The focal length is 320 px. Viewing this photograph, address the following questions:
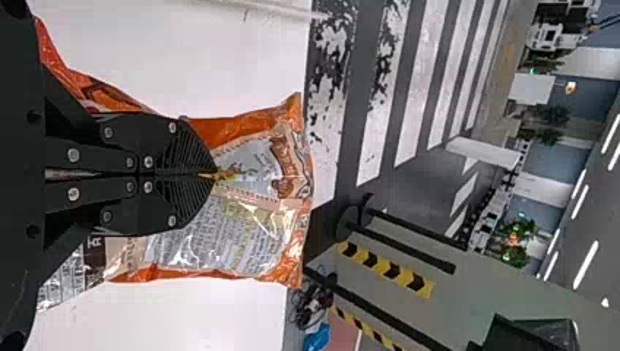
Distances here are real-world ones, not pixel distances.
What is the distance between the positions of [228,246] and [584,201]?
1222.2 centimetres

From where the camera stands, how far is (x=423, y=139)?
361.0 cm

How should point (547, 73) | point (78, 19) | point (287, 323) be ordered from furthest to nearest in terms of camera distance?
point (547, 73) → point (287, 323) → point (78, 19)

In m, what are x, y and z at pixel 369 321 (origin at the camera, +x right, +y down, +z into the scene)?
(0.486, 1.213, 2.603)

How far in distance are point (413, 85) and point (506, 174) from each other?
1200.7 cm

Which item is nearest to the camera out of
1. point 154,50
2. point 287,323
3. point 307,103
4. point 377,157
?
point 154,50

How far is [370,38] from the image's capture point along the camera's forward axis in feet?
6.890

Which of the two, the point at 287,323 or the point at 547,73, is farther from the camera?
the point at 547,73

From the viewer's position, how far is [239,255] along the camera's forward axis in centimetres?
19.5

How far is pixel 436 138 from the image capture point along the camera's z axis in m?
4.021

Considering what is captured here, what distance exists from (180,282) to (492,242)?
34.475 ft

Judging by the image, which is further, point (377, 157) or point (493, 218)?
point (493, 218)

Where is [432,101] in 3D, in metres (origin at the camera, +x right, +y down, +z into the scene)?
(1.332, -0.793, 3.456)

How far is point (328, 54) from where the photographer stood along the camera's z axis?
1.802 meters

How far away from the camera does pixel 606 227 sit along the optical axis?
6422mm

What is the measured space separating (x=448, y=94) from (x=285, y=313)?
3140mm

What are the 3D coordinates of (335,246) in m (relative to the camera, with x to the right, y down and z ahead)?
(0.210, 0.598, 2.622)

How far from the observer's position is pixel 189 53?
15.13 inches

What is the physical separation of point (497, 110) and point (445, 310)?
5.784 metres

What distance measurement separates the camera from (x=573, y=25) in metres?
7.087

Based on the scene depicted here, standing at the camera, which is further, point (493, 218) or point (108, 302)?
point (493, 218)

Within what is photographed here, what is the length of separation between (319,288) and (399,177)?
1507mm

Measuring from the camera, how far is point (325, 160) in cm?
211.0
